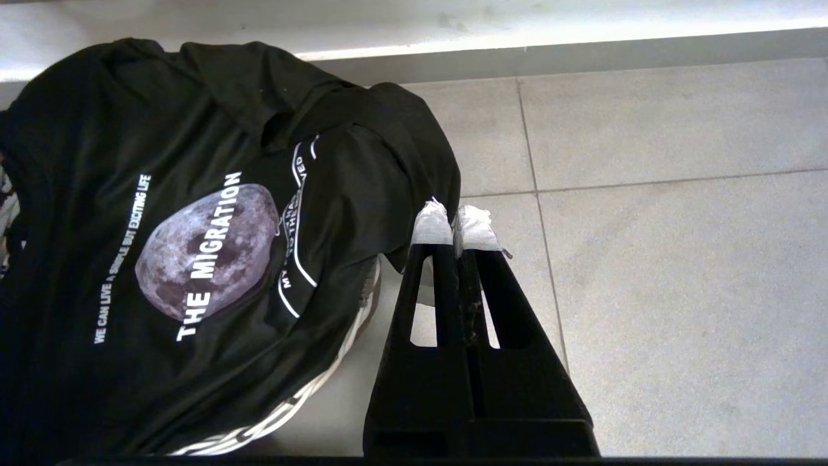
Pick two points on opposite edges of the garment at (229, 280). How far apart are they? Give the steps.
Real span ≈ 31.5 cm
Edge pixels: (229, 45), (229, 431)
Apparent span = 431 - 45 = 386 px
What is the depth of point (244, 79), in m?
0.354
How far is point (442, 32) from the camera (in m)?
0.663
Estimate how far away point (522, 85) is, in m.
0.759
